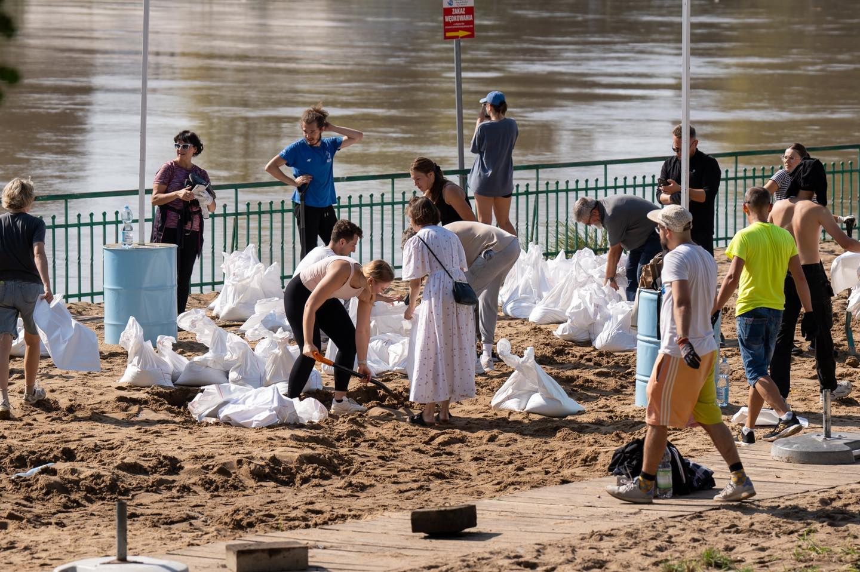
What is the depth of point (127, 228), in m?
21.422
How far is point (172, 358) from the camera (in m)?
19.734
